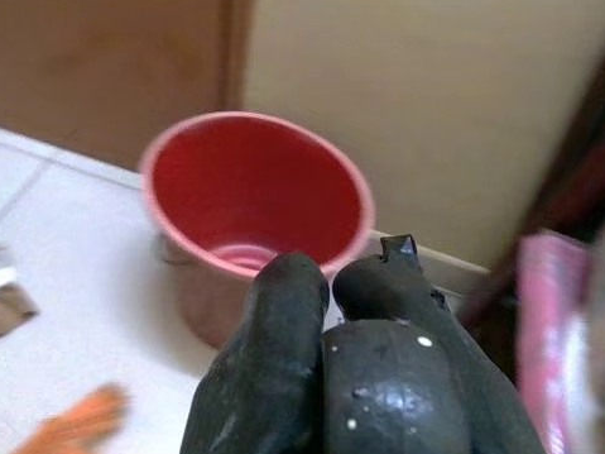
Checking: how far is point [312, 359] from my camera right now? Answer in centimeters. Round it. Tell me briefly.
Measured from the camera, point [312, 359] is 6 cm away.
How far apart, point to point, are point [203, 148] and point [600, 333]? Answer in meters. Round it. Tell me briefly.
From point [203, 148] to point [600, 333] it is 0.54 m.
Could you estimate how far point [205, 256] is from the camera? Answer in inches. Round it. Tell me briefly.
Measured from the camera, point [205, 256] is 23 in away.
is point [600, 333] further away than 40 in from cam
no
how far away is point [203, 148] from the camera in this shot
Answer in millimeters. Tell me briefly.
Point [203, 148] is at a depth of 745 mm.
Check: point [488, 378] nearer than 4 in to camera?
yes
